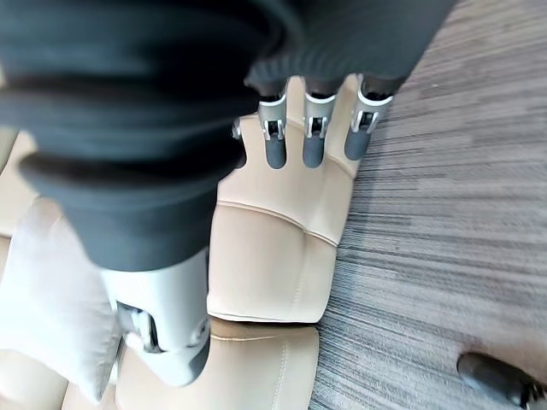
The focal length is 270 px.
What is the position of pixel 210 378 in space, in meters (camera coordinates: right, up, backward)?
(-0.078, -0.258, -0.430)

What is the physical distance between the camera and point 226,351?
1.449 feet

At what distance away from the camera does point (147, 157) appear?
0.047 m

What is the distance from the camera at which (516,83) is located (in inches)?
23.34

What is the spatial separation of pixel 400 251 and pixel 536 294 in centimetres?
24.5

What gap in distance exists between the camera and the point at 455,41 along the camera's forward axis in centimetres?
71.0

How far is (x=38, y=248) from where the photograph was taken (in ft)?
1.930

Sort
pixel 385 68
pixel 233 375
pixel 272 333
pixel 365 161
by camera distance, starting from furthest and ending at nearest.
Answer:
pixel 365 161 → pixel 272 333 → pixel 233 375 → pixel 385 68

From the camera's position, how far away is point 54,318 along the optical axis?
20.88 inches

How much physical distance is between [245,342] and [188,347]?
0.422m

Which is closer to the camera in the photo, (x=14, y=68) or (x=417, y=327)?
(x=14, y=68)

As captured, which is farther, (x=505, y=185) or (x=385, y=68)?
(x=505, y=185)

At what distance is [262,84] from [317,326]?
751mm

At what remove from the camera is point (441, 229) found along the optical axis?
61.5cm

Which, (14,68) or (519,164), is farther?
(519,164)

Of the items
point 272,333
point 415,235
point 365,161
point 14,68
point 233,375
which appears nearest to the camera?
point 14,68

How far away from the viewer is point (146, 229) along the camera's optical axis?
0.050 meters

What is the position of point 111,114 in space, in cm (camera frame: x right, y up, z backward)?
(-2.3, 1.6, -4.2)

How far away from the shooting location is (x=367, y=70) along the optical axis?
0.076 metres

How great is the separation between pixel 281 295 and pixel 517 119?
631 millimetres

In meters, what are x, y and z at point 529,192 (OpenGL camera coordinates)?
(0.537, 0.048, -0.532)

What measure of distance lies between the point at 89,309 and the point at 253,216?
1.225 feet

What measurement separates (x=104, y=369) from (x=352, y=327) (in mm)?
560
